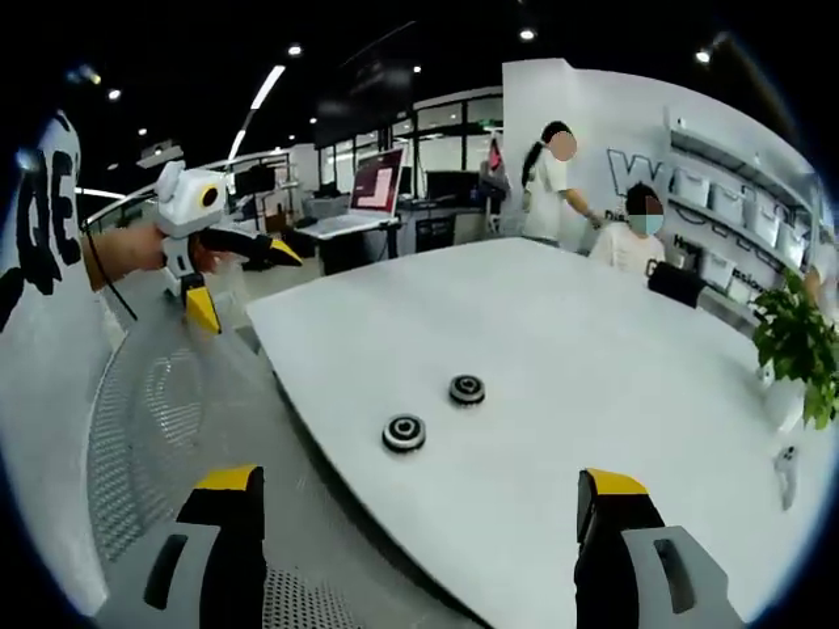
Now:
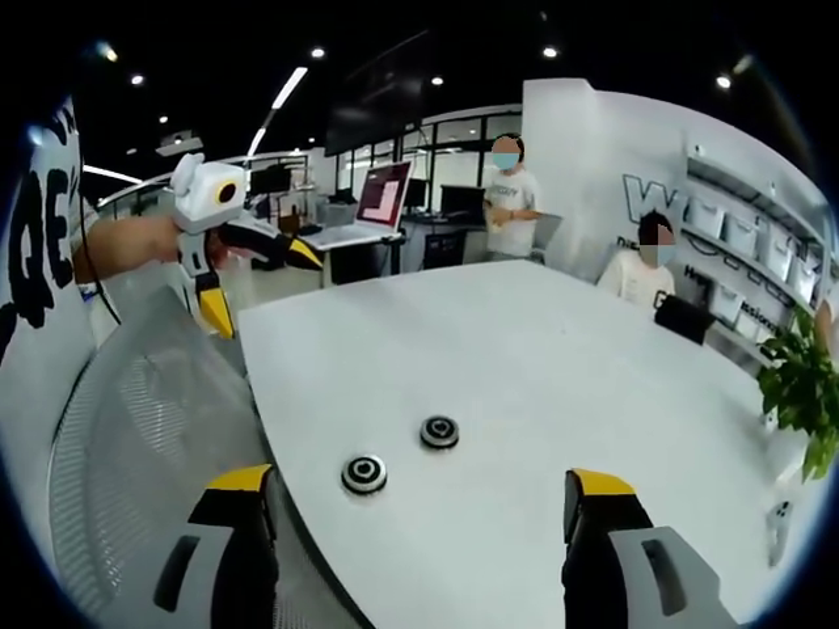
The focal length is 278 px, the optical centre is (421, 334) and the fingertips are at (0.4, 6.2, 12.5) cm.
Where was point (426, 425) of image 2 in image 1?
[455, 383]
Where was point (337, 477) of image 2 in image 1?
[377, 438]
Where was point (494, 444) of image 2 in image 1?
[517, 400]
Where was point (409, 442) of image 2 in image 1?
[439, 401]
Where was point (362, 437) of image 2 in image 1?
[394, 400]
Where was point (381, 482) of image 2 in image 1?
[421, 438]
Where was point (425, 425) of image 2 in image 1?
[453, 383]
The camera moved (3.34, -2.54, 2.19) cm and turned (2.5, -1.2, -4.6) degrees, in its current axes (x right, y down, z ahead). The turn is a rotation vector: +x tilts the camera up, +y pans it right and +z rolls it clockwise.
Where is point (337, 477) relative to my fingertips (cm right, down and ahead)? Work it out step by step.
Same point in image 1: (377, 438)
Lens distortion: too large to triangulate
Estimated depth ~ 24.2 cm
Right of the camera ~ -8.4 cm
Down from the camera ~ 14.2 cm
From the fingertips = (right, down, depth) - fingertips = (-8.4, 14.2, 24.2) - (0.4, 6.2, 12.5) = (-8.8, 8.0, 11.7) cm
If I closed now, would that point be between the fingertips? no
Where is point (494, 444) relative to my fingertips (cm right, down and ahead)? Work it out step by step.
Same point in image 1: (517, 400)
Lens distortion: too large to triangulate
Estimated depth ~ 29.5 cm
Right of the camera ~ 8.5 cm
Down from the camera ~ 12.7 cm
From the fingertips = (right, down, depth) - fingertips = (8.5, 12.7, 29.5) - (0.4, 6.2, 12.5) = (8.1, 6.5, 17.0) cm
If I closed now, would that point be between the fingertips? no
